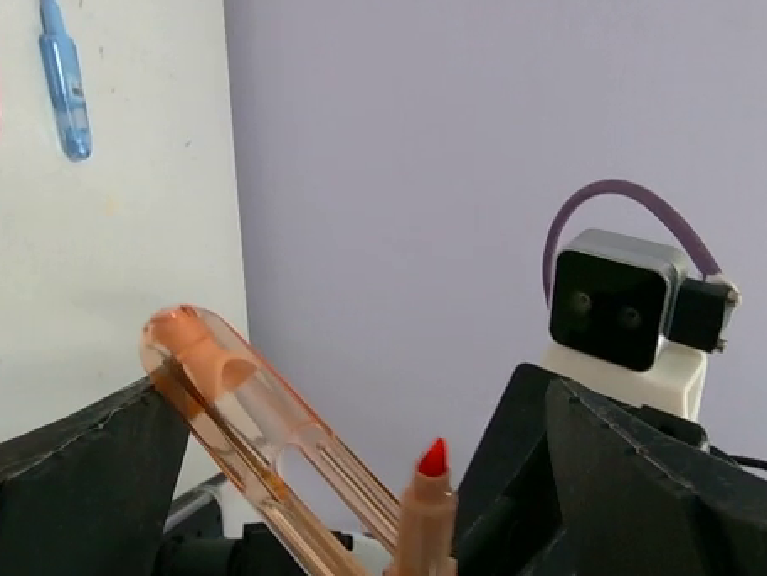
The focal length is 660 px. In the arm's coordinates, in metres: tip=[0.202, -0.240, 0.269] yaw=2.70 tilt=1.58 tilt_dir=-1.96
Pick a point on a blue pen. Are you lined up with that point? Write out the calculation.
Blue pen: at (58, 44)
Going straight down, the gripper lands: left of the image
Offset right in the image: about 0.043 m
Offset up in the image: about 0.344 m
Image right, in the arm's axes = (cos(yaw), sin(yaw)) = (cos(2.70), sin(2.70)) = (-0.904, 0.427)
Image up, in the arm's axes = (-sin(yaw), cos(yaw)) = (-0.427, -0.904)
Move = offset right * image right + offset up * image up = 0.043 * (-0.904, 0.427) + 0.344 * (-0.427, -0.904) = (-0.186, -0.293) m
Goal = tip + move = (0.202, -0.240) + (-0.186, -0.293) = (0.016, -0.533) m
Distance to move = sqrt((-0.186)^2 + (-0.293)^2) = 0.347 m
Lined up (within 0.02 m)? 0.347 >= 0.02, so no
